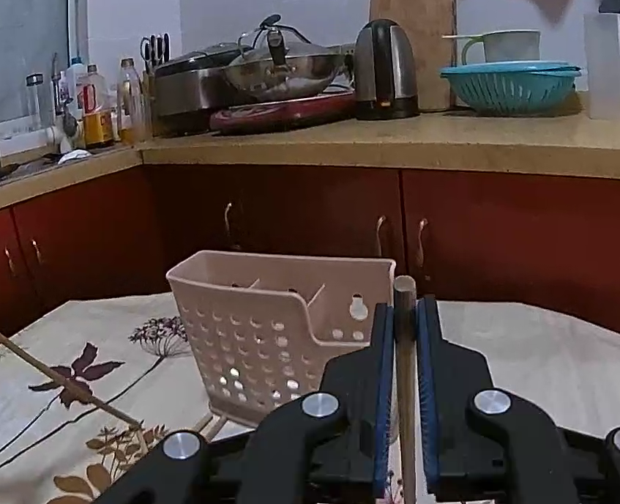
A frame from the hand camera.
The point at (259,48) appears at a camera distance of 96.5 centimetres.
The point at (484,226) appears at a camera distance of 59.5 centimetres.
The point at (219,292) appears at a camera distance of 33.6 centimetres.
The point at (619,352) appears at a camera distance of 37.4 centimetres.
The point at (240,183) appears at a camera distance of 87.4 centimetres.
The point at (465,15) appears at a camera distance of 98.7 centimetres.
